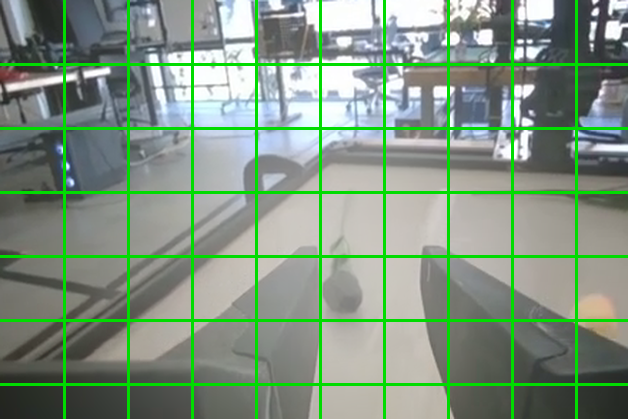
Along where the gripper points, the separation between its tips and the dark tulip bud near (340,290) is 246 mm.
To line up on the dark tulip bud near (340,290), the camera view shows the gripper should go down.
